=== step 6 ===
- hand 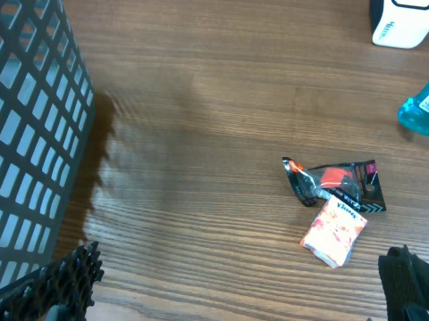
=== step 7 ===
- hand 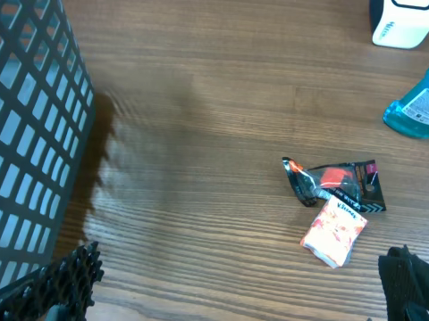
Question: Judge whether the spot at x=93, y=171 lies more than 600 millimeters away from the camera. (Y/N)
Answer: N

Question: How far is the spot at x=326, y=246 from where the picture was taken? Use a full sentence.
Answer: The camera is separated from the spot at x=326, y=246 by 329 millimeters.

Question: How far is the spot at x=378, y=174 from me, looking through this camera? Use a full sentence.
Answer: From the lens, the spot at x=378, y=174 is about 400 millimeters away.

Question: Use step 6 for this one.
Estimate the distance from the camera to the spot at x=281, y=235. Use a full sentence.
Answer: The range from the camera to the spot at x=281, y=235 is 367 millimeters.

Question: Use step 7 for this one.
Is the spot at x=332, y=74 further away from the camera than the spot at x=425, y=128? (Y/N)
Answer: Y

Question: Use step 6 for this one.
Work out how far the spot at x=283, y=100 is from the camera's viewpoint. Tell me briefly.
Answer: The depth at the spot at x=283, y=100 is 448 millimeters.

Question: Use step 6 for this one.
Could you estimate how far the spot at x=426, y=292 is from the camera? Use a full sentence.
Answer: Judging by eye, the spot at x=426, y=292 is 68 millimeters from the camera.

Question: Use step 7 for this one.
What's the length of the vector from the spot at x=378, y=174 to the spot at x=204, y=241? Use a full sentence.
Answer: Going straight from the spot at x=378, y=174 to the spot at x=204, y=241 covers 265 millimeters.

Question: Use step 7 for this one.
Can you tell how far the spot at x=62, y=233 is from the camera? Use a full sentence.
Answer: Looking through the camera, the spot at x=62, y=233 is about 371 millimeters away.

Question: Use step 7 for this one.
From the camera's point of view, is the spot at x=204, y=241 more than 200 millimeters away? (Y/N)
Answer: Y

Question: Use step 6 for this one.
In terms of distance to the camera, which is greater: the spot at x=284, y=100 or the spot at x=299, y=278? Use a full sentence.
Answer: Of the two, the spot at x=284, y=100 and the spot at x=299, y=278, the farther is the spot at x=284, y=100.

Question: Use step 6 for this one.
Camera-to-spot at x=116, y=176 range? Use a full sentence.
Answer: In camera coordinates, the spot at x=116, y=176 has a depth of 399 millimeters.

